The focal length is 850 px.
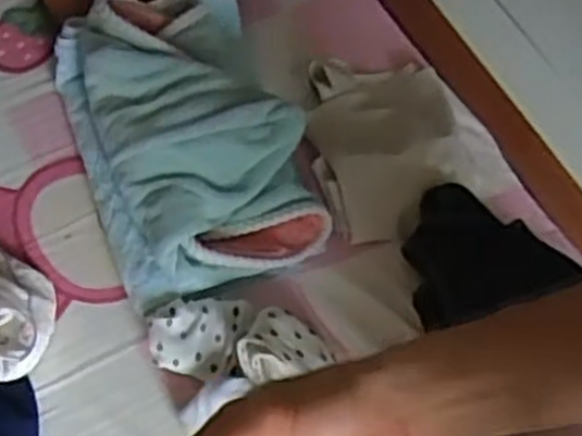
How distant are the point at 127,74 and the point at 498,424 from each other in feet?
1.78

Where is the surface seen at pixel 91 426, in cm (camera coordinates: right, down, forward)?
(-18.1, 19.1, 75.7)

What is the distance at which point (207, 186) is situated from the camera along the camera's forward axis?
789 mm

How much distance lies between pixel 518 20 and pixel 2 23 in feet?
3.21

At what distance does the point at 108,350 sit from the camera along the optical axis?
78.2cm

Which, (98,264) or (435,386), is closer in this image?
(435,386)

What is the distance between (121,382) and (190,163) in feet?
0.70

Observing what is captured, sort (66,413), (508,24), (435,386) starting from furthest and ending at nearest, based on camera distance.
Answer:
1. (508,24)
2. (66,413)
3. (435,386)

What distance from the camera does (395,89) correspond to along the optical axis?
36.08 inches

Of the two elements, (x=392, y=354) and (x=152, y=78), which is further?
(x=152, y=78)

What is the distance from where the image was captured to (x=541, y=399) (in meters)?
0.37

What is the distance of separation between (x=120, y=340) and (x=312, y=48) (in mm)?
398

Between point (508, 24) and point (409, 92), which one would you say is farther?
point (508, 24)

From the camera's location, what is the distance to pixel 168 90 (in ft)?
2.63

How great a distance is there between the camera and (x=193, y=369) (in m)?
0.76

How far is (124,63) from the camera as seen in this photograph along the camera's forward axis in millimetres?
800

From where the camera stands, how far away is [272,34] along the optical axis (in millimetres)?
960

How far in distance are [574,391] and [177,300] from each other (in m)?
0.47

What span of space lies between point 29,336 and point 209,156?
23.1 cm

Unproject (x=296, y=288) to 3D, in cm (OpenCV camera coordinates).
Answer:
(0.5, 6.9, 82.9)

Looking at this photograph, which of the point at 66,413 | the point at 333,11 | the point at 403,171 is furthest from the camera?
the point at 333,11

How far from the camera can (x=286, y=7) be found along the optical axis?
38.30 inches

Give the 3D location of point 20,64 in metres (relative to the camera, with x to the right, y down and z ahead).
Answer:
(-0.293, -0.167, 0.902)
